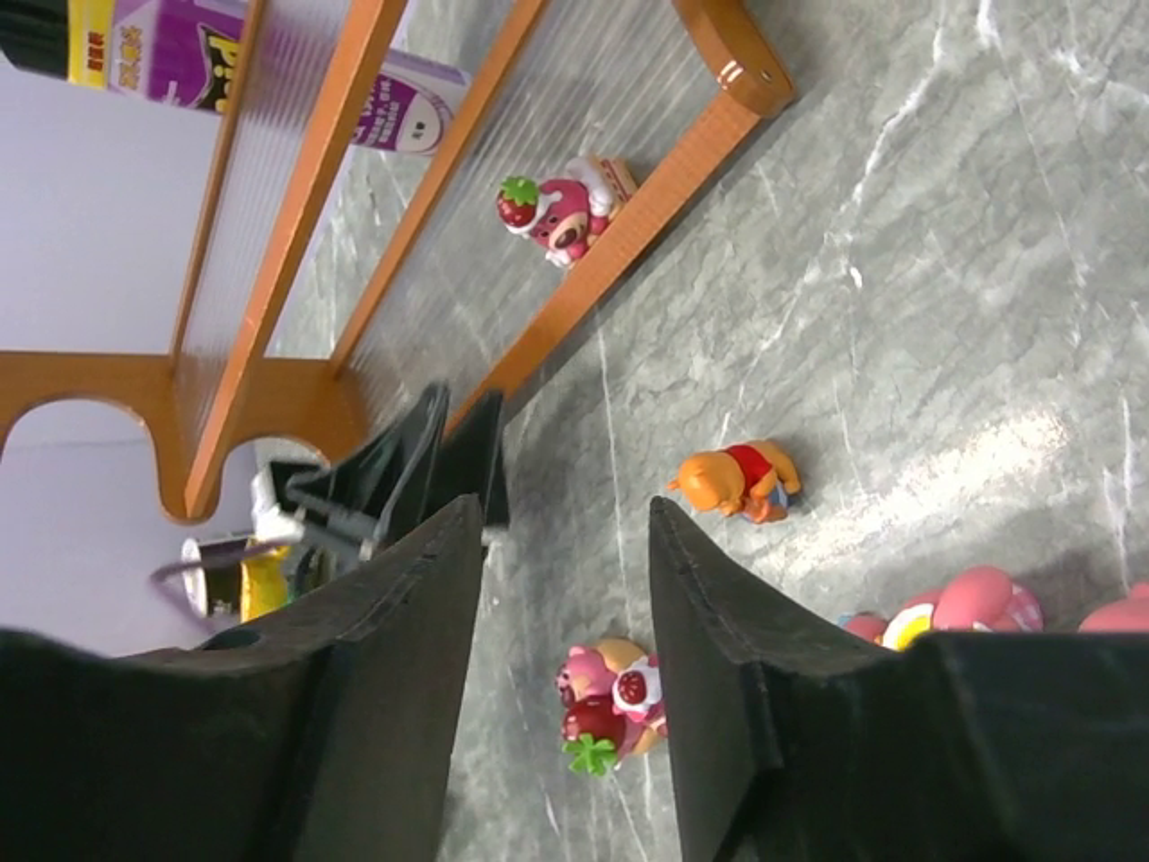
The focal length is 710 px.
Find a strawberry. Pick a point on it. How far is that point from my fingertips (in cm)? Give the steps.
Where the fingertips would meet: at (563, 514), depth ≈ 14.9 cm
Strawberry: at (516, 202), depth ≈ 32.7 cm
Ahead = object depth - fingertip depth = 32.7 - 14.9 = 17.8 cm
Right of the fingertips ≈ -2.8 cm
Down from the fingertips ≈ -12.3 cm
Distance = √(ahead² + right² + down²) = √(17.8² + (-2.8)² + (-12.3)²) = 21.8 cm
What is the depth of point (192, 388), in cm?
51.1
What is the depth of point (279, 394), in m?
0.62
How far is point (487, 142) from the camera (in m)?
0.47
